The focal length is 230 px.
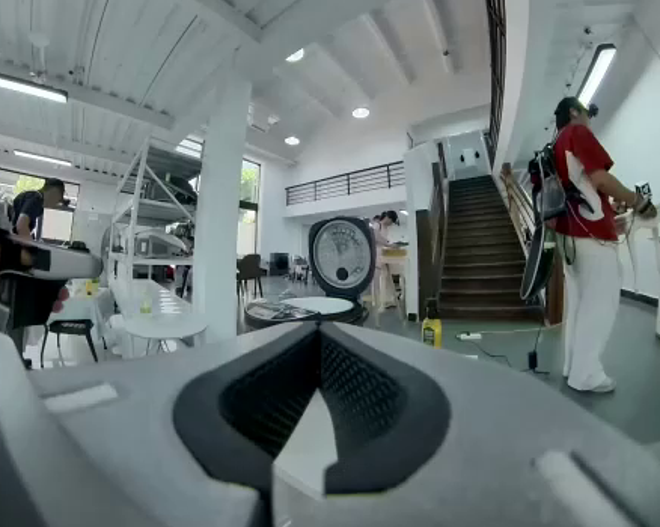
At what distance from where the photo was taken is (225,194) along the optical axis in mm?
1525

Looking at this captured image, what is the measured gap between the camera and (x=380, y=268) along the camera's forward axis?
2878 millimetres

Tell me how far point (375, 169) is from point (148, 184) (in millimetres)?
6058

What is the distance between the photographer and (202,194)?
148.2 centimetres

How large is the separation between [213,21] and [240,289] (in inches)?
152.09

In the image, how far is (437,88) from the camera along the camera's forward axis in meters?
4.711

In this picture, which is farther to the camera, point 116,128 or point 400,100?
point 400,100

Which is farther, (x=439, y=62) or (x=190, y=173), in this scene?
(x=439, y=62)

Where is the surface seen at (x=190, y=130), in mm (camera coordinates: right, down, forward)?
(-1794, -1619, 2261)

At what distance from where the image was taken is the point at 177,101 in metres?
1.967

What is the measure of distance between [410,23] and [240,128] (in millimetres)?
4833

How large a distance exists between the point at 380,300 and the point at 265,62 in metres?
2.858

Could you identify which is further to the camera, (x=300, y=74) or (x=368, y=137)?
(x=368, y=137)

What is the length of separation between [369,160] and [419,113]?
1.986 meters

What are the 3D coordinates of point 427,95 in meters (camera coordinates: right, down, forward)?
(2.795, -4.488, 4.909)

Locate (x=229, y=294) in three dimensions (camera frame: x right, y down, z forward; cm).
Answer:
(-72.1, 24.4, 160.0)

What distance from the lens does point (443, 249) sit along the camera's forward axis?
11.298 feet

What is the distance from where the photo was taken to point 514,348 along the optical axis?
63.06 inches

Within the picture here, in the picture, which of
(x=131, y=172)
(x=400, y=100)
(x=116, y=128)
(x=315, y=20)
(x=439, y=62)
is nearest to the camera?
(x=315, y=20)

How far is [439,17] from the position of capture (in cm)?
269.2

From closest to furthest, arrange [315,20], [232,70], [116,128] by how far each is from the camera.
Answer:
[315,20] → [232,70] → [116,128]

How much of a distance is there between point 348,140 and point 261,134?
2860 millimetres

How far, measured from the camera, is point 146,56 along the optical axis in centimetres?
119.0
